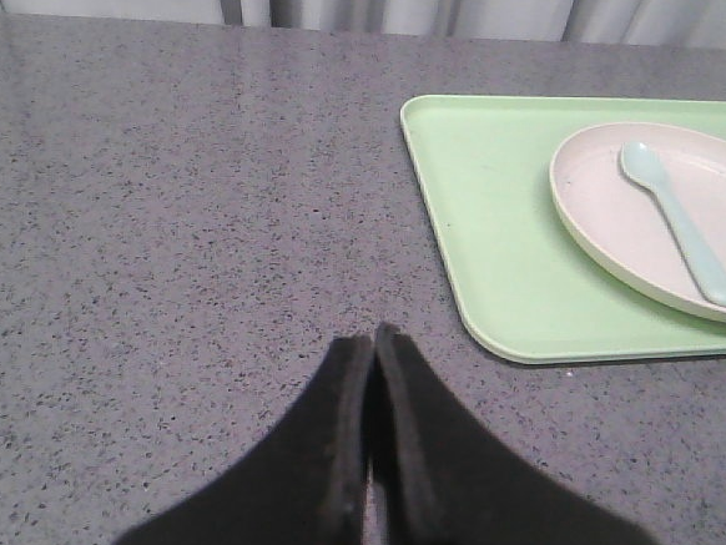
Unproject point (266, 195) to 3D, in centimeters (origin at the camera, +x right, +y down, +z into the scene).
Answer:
(-6.5, -5.2, 41.2)

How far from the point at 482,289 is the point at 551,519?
1.017ft

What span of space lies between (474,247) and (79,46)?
0.384m

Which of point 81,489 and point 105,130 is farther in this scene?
point 105,130

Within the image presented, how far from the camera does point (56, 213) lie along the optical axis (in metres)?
0.381

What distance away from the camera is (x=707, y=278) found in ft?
1.241

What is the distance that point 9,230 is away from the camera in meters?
0.367

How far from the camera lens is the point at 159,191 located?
1.327 ft

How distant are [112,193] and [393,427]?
359mm

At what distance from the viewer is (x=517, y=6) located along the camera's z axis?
0.608 m

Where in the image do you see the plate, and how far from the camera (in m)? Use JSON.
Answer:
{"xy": [670, 218], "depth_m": 0.416}

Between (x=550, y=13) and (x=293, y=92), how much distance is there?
29.4cm

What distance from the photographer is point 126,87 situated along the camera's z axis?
48.5 centimetres

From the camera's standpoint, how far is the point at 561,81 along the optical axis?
57.0cm

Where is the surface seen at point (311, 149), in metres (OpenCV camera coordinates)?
(-0.039, -0.093, 0.455)

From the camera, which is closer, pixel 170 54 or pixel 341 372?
pixel 341 372

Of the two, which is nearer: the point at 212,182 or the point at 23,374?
the point at 23,374

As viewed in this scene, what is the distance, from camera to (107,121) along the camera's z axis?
0.451 m
